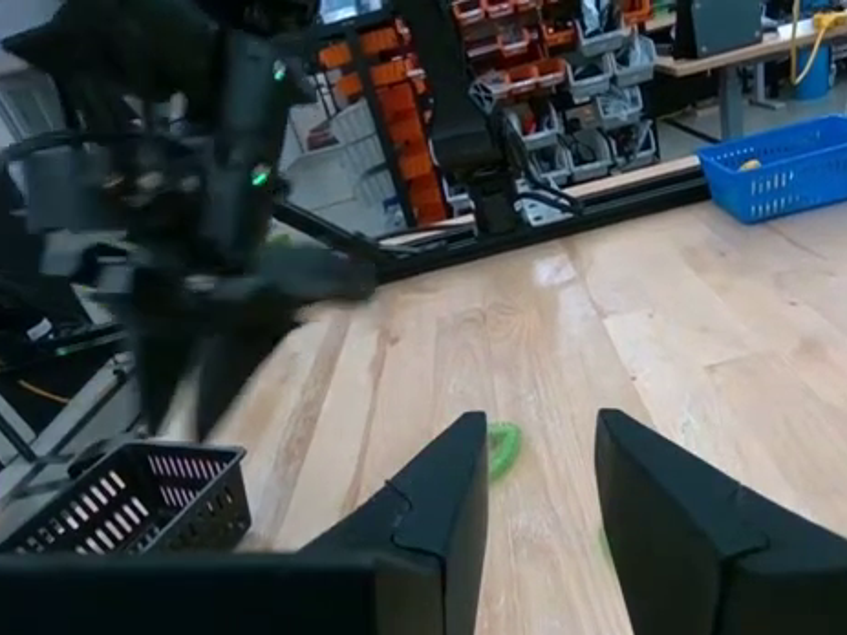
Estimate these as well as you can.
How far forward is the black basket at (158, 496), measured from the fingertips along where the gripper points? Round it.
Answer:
23 cm
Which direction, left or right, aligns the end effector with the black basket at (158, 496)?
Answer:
left
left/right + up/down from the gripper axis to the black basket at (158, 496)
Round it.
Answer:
left: 23 cm / down: 19 cm
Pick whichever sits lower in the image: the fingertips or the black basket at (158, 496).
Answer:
the black basket at (158, 496)
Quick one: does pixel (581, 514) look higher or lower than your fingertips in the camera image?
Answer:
lower
